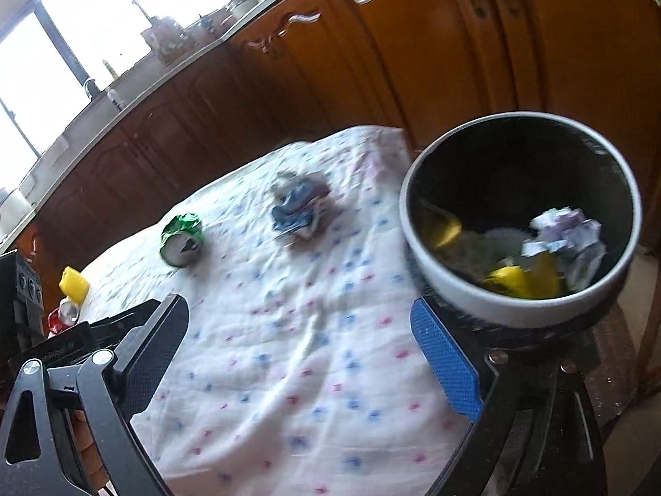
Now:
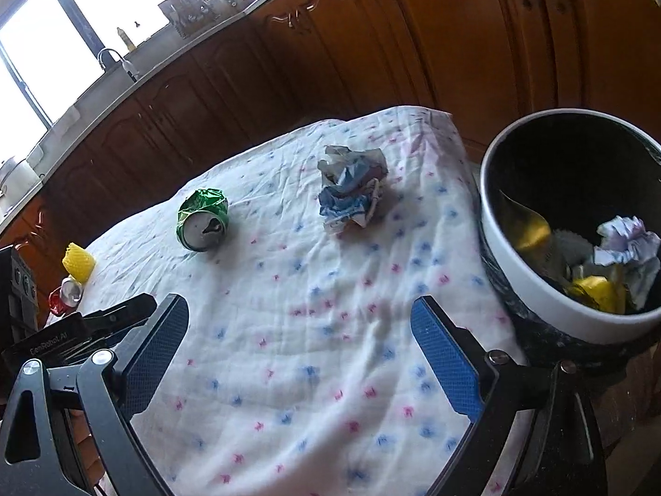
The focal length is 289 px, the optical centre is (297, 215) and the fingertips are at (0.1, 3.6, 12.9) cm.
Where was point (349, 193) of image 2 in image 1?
[295, 210]
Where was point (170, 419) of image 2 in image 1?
[156, 408]
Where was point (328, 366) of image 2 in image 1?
[277, 353]
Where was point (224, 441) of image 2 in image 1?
[197, 421]
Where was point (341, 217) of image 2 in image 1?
[287, 232]
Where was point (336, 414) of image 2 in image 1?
[280, 391]
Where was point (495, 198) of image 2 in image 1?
[415, 205]
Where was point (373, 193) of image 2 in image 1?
[315, 209]
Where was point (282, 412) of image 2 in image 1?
[242, 393]
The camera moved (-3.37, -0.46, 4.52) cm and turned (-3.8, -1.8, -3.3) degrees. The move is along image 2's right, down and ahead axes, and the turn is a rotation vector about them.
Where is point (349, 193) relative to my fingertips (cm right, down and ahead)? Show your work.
Same point in image 1: (295, 210)
Lens distortion: small
With the camera's turn undone = (295, 210) rotated by (3.8, 1.8, 3.3) degrees = (305, 191)
Disparity in x = 305 - 349 = -44 px
Pixels from centre = 305 - 297 = 8 px
Depth = (focal length * move right - pixels from centre * move ahead) / disparity = (289 * (-3.37) - 8 * 4.52) / (-44) = (-973.93 - 36.16) / (-44) = -1010.09 / (-44) = 23.0 cm
Right of the camera = (x - centre x) * depth / focal length = (349 - 297) * 23.0 / 289 = 4.1 cm
Down from the camera = (y - centre y) * depth / focal length = (193 - 215) * 23.0 / 289 = -1.8 cm
From the fingertips = (right, down, depth) - fingertips = (4.1, -1.8, 23.0) - (0.1, 3.6, 12.9) = (4.0, -5.4, 10.1) cm
Between the fingers? no
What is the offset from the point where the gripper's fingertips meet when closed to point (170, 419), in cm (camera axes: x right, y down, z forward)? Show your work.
Same point in image 1: (156, 408)
Lens distortion: noticeable, but triangulation still works here
With the camera's turn undone = (156, 408) rotated by (3.8, 1.8, 3.3) degrees = (163, 371)
Disparity in y = 371 - 419 = -48 px
Pixels from centre = 371 - 215 = 156 px
Depth = (focal length * move down - pixels from centre * move ahead) / disparity = (289 * (-0.46) - 156 * 4.52) / (-48) = (-132.94 - 705.12) / (-48) = -838.06 / (-48) = 17.5 cm
Right of the camera ~ -10.3 cm
Down from the camera ~ 16.6 cm
From the fingertips = (right, down, depth) - fingertips = (-10.3, 16.6, 17.5) - (0.1, 3.6, 12.9) = (-10.4, 13.0, 4.6) cm
Between the fingers? no
